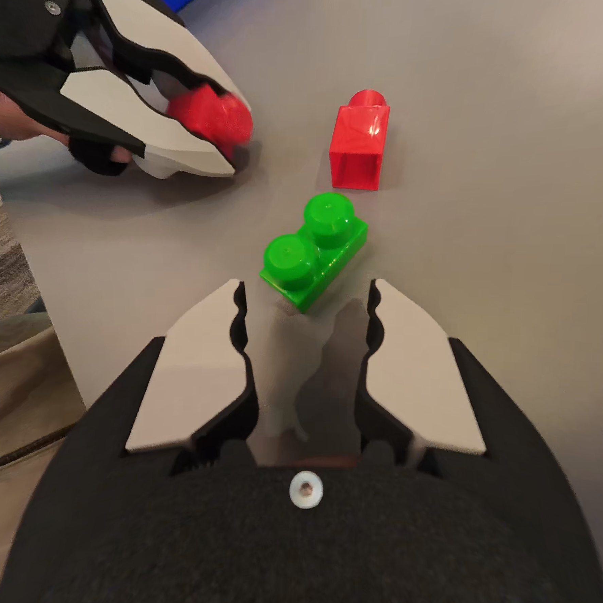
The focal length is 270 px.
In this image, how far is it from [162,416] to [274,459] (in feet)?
0.324

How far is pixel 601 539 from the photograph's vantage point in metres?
0.112

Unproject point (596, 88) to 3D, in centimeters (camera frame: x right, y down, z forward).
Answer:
(20.0, -14.4, 17.8)

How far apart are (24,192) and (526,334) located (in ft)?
1.288

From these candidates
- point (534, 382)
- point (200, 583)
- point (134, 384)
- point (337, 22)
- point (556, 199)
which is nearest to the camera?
point (200, 583)

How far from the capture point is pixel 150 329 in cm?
18.3

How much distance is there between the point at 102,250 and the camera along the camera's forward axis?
211 millimetres

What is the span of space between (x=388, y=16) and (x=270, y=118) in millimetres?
142

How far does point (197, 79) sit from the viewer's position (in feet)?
0.584

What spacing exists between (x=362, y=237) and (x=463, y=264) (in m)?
0.062

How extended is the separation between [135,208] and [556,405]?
11.70 inches

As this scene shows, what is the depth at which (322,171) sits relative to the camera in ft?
0.649

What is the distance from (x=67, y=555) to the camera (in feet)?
0.151

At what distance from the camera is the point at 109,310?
7.59 inches

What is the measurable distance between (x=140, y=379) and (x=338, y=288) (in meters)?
0.118

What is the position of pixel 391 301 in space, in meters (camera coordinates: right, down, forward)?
(0.036, 0.000, 0.106)

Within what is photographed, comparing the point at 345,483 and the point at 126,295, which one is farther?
the point at 126,295

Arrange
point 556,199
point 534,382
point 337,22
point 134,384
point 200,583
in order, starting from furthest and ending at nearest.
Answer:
point 337,22
point 556,199
point 534,382
point 134,384
point 200,583

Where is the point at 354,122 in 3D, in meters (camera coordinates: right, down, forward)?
(0.033, -0.110, 0.166)

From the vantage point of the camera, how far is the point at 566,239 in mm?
152

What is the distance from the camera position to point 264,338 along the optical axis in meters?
0.167

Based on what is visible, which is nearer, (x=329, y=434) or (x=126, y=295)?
(x=329, y=434)

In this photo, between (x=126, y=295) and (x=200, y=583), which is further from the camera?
(x=126, y=295)
